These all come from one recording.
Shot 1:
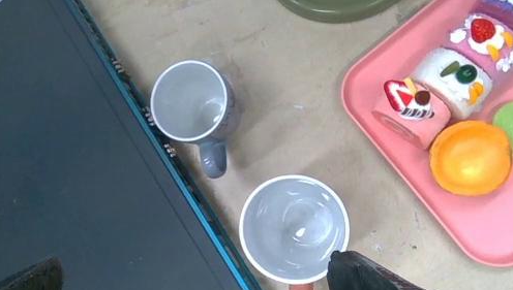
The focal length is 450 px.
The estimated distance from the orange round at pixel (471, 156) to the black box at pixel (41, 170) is 40.8 cm.
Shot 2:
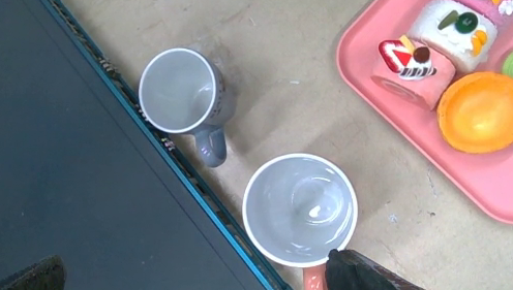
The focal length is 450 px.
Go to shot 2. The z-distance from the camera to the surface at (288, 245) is 32.0 cm.
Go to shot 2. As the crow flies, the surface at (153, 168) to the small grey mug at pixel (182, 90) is 8.7 cm.
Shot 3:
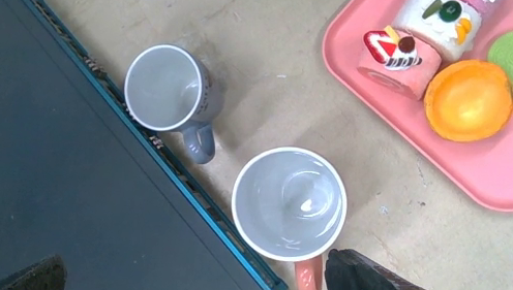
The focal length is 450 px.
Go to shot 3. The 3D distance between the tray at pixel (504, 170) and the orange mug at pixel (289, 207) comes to 17.4 cm.
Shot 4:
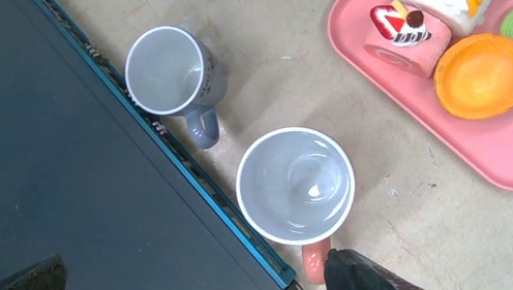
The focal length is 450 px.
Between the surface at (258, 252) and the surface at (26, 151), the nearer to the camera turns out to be the surface at (258, 252).
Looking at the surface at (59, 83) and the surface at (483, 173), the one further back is the surface at (59, 83).
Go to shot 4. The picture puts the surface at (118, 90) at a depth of 41.5 cm.
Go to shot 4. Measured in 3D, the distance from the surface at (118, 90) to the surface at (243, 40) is 12.6 cm.
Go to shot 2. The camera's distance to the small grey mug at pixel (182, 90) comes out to 37.0 cm.
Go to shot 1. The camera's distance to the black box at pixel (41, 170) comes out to 45.1 cm.
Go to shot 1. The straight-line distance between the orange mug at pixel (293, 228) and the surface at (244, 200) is 8.0 cm.
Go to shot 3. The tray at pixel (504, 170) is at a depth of 36.9 cm.
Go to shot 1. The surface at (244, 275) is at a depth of 40.5 cm.
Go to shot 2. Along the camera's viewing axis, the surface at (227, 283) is 38.6 cm out.
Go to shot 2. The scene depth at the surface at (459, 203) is 38.0 cm.
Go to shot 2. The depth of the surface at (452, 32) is 33.9 cm.
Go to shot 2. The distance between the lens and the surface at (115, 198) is 42.2 cm.
